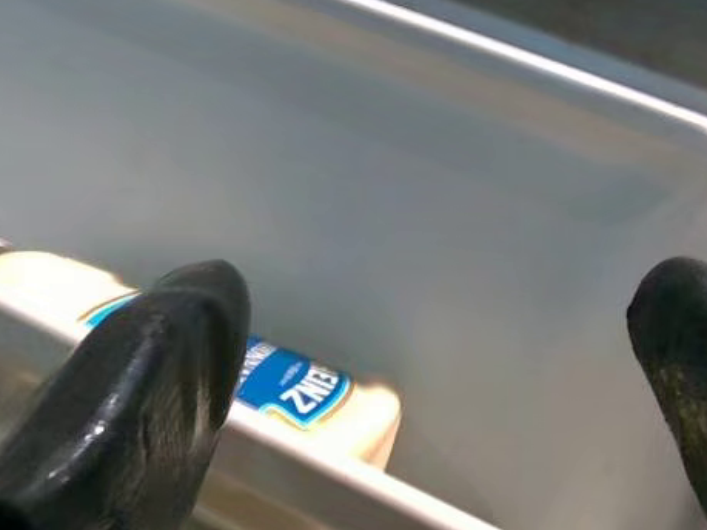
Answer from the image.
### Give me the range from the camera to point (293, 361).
The z-distance from the camera to point (293, 361) is 17.8 cm.

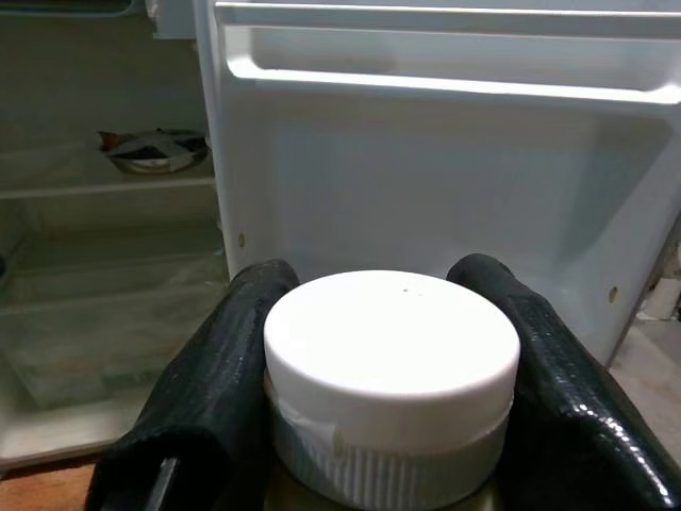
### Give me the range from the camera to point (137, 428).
The z-distance from the camera to point (137, 428) is 5.5 cm.

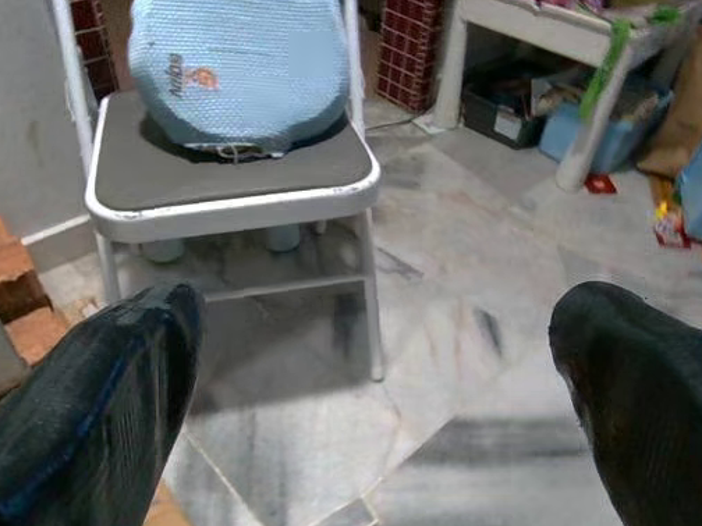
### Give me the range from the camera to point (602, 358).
The z-distance from the camera to point (602, 358) is 8.5 cm.

